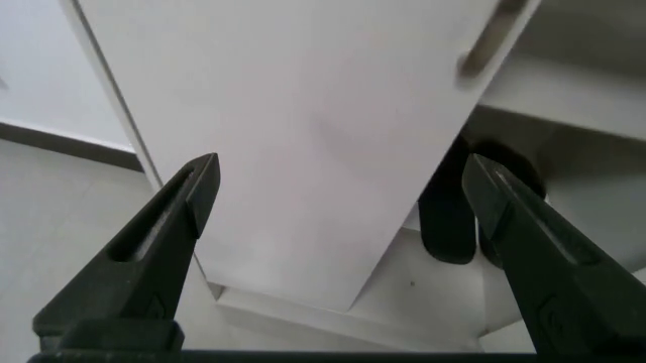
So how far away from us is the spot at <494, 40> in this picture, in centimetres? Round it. roughly 17 centimetres
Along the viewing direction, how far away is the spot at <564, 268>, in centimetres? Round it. roughly 8 centimetres
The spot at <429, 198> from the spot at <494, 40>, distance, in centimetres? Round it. roughly 24 centimetres
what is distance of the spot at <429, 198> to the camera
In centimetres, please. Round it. roughly 38 centimetres
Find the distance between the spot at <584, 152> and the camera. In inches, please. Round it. roughly 15 inches
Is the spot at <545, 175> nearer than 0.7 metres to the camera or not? yes
